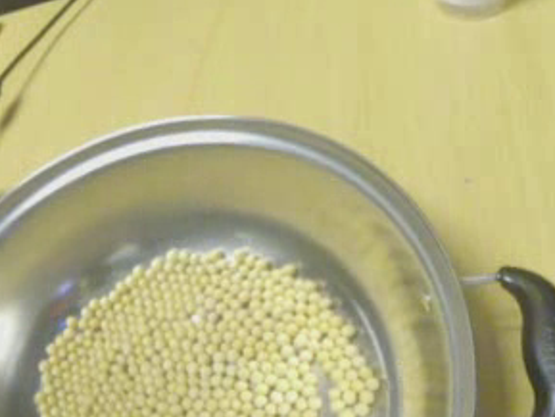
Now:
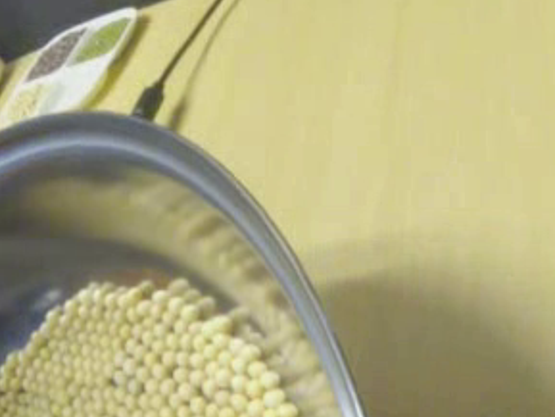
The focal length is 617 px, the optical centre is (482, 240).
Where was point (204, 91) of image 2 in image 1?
[37, 91]
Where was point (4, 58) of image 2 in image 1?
out of view
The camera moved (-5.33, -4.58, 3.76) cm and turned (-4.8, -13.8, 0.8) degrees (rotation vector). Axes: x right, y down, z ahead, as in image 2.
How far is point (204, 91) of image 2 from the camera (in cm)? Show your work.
Same point in image 1: (37, 91)
Lens distortion: too large to triangulate
Estimated depth ~ 46.0 cm
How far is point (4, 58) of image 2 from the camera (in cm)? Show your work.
Same point in image 1: out of view, so can't triangulate
Estimated depth ~ 55.8 cm
